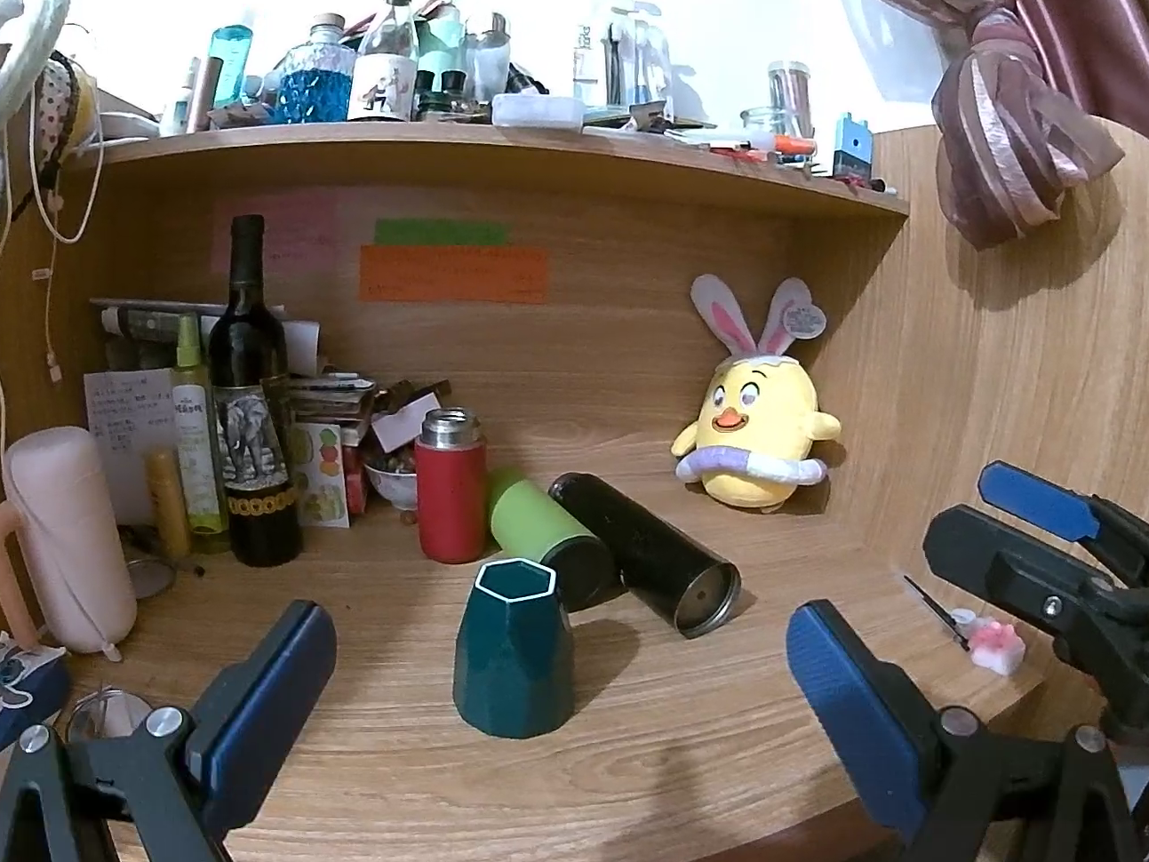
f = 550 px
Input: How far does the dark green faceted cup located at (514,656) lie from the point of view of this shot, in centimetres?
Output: About 27.2 cm.
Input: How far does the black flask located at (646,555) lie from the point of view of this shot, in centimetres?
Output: About 40.3 cm.
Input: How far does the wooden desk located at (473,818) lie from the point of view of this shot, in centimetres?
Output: About 22.6 cm.
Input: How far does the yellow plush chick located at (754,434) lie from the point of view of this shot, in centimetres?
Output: About 56.1 cm.
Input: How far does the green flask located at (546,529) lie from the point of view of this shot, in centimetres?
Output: About 41.5 cm.
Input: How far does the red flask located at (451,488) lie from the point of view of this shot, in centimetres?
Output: About 44.6 cm.
